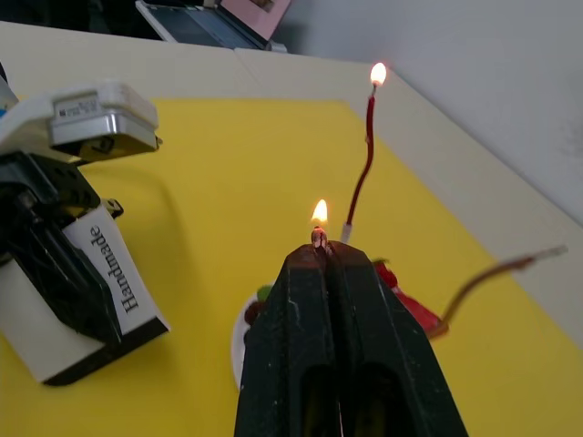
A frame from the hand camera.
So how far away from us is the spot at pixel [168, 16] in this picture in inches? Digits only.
38.9
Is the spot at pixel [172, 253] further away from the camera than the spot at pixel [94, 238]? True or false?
True.
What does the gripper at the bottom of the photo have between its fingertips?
It is holding a small object with a flame at its tip.
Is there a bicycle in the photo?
No, there is no bicycle in view.
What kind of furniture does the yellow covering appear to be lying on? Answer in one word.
Table
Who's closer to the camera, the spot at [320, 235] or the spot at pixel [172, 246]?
spot at [320, 235]
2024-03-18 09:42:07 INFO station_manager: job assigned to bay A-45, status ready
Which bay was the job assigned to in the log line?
Bay A-45
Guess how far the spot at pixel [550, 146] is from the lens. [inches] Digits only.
22.6
